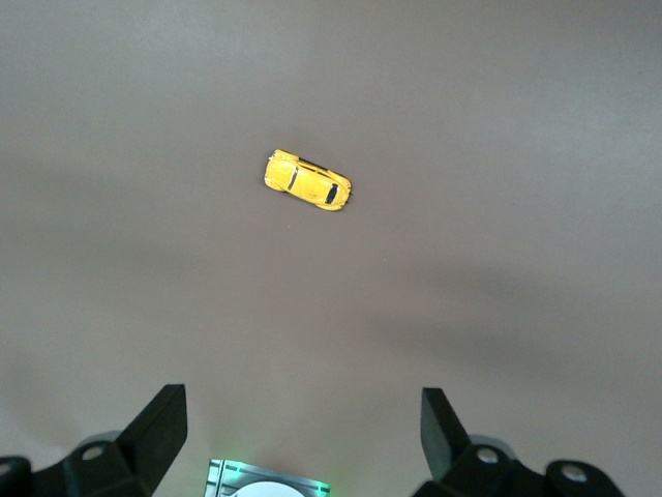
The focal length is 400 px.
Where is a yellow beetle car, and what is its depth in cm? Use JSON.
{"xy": [293, 175], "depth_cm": 48.0}
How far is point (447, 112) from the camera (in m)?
0.478
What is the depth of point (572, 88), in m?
0.463
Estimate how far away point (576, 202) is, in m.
0.497
